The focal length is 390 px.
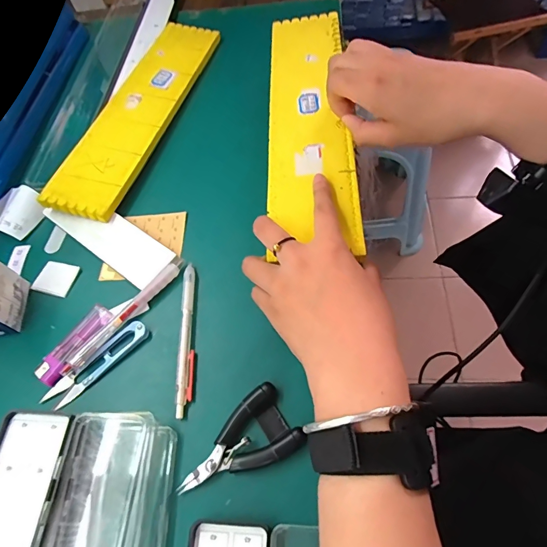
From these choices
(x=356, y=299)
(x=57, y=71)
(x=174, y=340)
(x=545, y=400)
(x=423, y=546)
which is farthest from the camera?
(x=57, y=71)

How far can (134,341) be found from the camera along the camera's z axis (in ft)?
1.141

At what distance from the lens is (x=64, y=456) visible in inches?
11.16

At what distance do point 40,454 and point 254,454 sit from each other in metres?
0.158

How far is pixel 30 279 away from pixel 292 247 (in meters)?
0.286

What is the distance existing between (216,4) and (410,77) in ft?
1.603

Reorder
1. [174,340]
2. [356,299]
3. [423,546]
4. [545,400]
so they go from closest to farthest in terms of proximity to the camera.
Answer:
[423,546] → [356,299] → [174,340] → [545,400]

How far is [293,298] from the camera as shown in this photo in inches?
10.99

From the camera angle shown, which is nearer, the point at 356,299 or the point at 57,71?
the point at 356,299

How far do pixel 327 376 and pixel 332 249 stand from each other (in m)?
0.094

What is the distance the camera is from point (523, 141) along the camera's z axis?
0.994ft

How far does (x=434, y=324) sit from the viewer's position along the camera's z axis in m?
1.154

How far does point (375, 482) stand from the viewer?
19.7cm

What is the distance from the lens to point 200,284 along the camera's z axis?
37.5 cm

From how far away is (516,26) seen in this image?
129.6 centimetres

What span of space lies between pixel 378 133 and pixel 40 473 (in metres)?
0.375

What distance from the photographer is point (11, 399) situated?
364mm

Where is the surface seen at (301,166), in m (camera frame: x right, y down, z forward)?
(0.027, -0.101, 0.368)

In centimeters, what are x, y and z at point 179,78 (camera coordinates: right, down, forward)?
(-12.4, -25.7, 51.6)

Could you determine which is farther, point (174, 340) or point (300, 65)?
point (300, 65)

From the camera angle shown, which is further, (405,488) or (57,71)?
(57,71)

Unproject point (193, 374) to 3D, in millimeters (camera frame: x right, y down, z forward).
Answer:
(-67, 86, 331)

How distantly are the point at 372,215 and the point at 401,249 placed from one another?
0.486 ft
